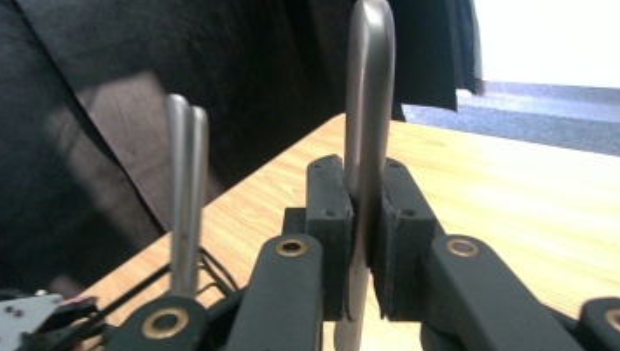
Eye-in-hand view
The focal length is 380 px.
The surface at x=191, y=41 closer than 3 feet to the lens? no
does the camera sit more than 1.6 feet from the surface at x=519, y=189 no
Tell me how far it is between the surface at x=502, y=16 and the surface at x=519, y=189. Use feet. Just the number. 5.2
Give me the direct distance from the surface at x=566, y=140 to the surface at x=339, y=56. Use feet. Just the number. 3.1
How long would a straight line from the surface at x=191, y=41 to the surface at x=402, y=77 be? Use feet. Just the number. 2.7
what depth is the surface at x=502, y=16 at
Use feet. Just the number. 5.4
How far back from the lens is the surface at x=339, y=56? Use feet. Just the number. 5.2
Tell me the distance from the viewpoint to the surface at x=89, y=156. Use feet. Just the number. 3.7
